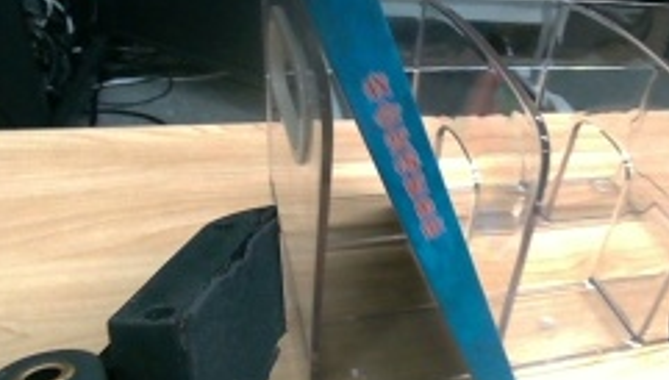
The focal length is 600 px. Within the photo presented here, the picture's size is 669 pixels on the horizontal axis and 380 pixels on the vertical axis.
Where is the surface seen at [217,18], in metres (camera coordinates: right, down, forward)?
(-0.301, -0.456, 1.675)

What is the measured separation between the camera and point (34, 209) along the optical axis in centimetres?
34.9

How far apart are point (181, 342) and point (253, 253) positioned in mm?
23

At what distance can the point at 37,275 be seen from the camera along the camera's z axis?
1.006 feet

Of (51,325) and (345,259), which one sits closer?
(51,325)

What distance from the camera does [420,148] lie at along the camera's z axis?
84 mm

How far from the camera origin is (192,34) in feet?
5.780

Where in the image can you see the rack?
(612, 198)

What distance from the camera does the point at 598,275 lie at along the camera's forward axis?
318 millimetres

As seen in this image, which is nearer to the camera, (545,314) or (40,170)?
(545,314)

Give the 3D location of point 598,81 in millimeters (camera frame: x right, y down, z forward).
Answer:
(140, -58, 305)

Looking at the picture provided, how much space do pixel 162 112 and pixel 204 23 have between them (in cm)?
28.8

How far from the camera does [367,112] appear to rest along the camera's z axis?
0.080m

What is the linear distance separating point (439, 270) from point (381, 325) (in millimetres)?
193

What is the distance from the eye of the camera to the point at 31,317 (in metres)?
0.286

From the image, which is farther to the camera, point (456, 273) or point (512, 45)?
point (512, 45)

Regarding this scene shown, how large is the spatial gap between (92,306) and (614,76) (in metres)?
0.280

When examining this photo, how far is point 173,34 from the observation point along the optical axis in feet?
5.917
